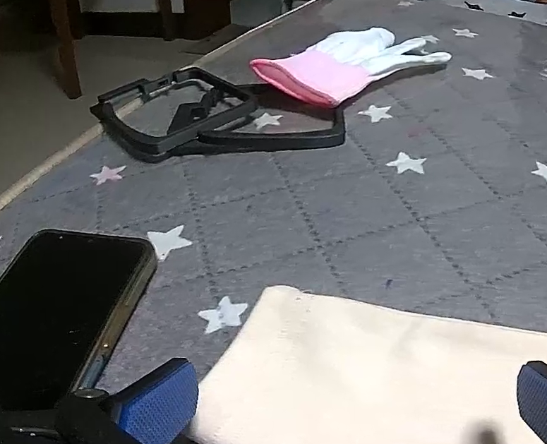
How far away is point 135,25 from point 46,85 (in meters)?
0.663

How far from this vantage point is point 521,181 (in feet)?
0.937

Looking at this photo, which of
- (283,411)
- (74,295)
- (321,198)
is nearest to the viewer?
(283,411)

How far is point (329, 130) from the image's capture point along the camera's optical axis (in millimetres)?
331

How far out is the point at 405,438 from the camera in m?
0.164

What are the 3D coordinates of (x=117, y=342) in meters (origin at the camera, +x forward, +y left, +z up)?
(0.217, 0.069, -0.051)

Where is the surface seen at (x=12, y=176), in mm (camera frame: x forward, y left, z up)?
(1695, 930, 164)

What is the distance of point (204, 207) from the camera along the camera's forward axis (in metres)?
0.289

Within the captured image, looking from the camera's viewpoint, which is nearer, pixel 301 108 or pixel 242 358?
pixel 242 358

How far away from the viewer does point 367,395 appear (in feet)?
0.586

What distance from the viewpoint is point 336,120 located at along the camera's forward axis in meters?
0.341

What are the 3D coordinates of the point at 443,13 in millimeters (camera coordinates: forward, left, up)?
(570, -195, 252)

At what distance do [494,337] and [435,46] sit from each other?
0.361 meters

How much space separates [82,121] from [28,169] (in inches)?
13.33

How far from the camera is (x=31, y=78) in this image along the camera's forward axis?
2.453 metres

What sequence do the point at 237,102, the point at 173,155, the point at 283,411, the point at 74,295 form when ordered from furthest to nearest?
the point at 237,102
the point at 173,155
the point at 74,295
the point at 283,411

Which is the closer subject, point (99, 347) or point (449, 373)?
point (449, 373)

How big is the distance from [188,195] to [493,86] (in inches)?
10.42

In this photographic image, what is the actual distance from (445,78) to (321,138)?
0.510 feet

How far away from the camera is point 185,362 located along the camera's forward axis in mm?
139

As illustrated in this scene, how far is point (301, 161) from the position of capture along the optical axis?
12.48 inches

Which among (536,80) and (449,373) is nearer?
(449,373)

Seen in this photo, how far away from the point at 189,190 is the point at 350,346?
0.487 ft
